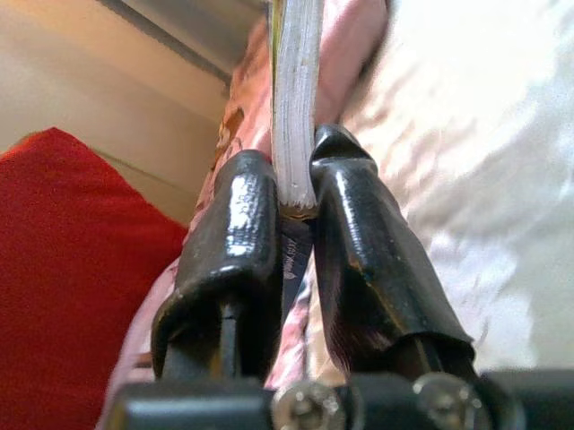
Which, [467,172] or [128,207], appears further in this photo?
[128,207]

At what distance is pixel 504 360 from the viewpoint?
0.191 m

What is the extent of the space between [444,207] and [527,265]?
0.081 meters

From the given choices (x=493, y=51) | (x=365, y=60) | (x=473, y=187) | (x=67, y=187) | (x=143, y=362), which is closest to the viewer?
(x=473, y=187)

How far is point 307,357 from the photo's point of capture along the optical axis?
0.327 m

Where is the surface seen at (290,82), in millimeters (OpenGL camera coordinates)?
(1, 27, -73)

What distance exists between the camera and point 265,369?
0.077 meters

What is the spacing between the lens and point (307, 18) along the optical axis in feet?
0.231

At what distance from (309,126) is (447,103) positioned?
1.001ft

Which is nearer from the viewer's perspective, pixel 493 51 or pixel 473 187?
pixel 473 187

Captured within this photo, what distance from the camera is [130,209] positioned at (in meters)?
0.849

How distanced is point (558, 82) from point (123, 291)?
0.820 m

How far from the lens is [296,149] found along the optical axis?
0.241ft

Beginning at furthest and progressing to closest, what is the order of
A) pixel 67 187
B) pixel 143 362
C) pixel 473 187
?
pixel 67 187 → pixel 143 362 → pixel 473 187

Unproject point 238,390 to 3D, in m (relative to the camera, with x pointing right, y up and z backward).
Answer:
(-0.007, -0.026, -0.052)

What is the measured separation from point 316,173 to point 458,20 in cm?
40.3

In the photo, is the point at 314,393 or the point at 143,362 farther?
the point at 143,362

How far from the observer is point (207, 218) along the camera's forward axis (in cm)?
6.7

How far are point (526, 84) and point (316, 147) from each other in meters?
0.268

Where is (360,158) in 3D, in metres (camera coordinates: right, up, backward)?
(0.016, 0.012, -0.077)

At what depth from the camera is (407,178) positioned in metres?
0.327

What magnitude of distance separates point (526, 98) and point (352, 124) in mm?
231

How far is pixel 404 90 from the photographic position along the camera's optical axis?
40.3cm
